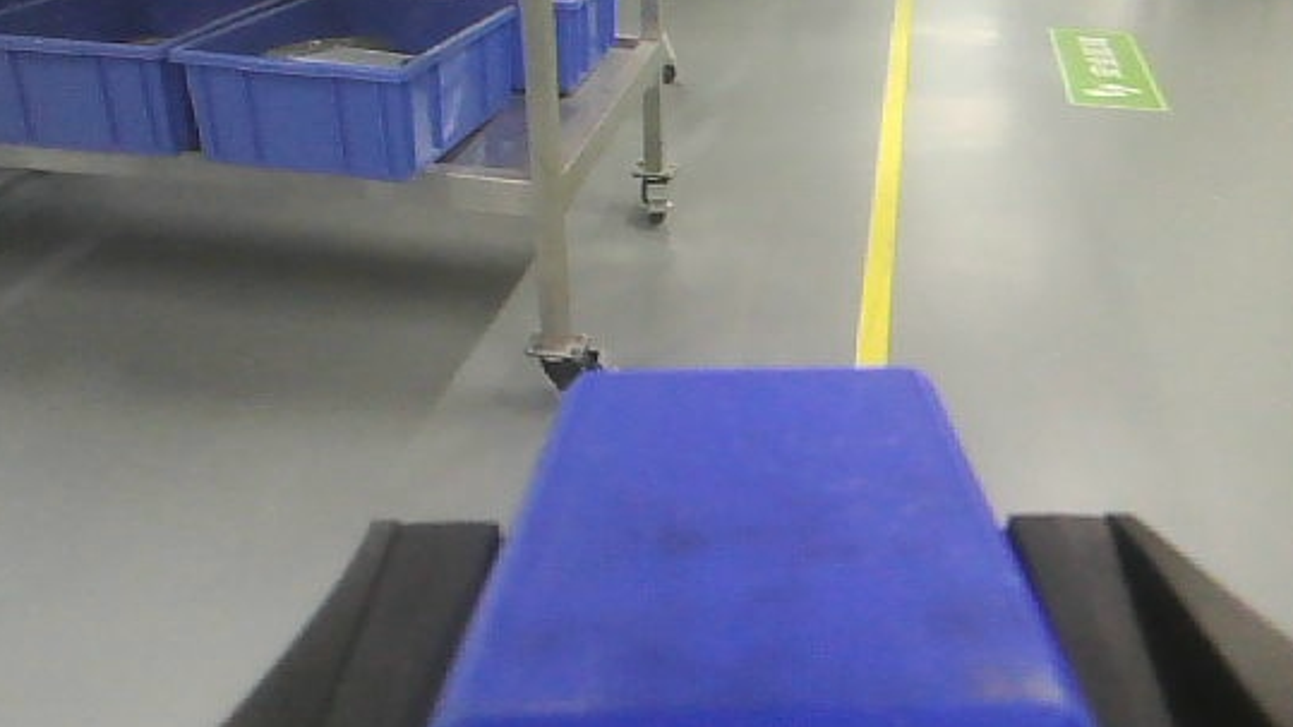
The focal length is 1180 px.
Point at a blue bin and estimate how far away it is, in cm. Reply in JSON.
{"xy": [356, 121], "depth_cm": 163.3}
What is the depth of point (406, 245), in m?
2.29
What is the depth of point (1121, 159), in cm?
274.1
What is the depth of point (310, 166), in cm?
167.7
